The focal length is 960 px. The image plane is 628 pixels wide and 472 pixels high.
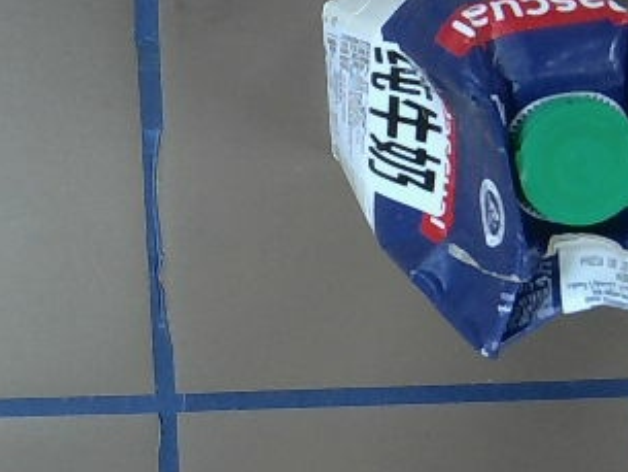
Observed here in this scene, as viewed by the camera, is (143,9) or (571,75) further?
(143,9)

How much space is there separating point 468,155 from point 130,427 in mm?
272

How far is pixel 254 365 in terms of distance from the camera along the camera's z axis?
1.527ft

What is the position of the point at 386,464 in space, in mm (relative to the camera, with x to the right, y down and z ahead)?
(35, 113, 491)

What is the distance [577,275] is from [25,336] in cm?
28.8

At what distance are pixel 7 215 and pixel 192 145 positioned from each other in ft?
0.301

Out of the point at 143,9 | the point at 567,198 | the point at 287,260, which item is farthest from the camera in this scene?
the point at 287,260

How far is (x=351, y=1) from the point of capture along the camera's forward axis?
38.3 centimetres

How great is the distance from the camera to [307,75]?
1.376 ft

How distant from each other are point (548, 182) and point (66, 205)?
251 millimetres

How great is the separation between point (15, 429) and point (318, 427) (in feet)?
0.489

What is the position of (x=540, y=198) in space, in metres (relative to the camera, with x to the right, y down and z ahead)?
(0.055, -0.009, 0.243)

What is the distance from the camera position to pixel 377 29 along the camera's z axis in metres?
0.315

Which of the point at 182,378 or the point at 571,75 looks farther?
the point at 182,378

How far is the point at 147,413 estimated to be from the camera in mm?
469

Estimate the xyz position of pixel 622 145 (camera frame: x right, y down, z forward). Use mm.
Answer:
(74, -22, 241)

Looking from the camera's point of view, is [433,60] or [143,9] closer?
[433,60]

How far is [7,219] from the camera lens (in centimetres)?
42.7

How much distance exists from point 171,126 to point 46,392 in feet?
0.482

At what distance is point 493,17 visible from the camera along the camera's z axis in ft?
0.833

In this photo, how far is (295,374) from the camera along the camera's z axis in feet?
1.538

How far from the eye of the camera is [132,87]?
0.413 meters

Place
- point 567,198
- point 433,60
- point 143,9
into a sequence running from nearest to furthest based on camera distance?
point 567,198 < point 433,60 < point 143,9
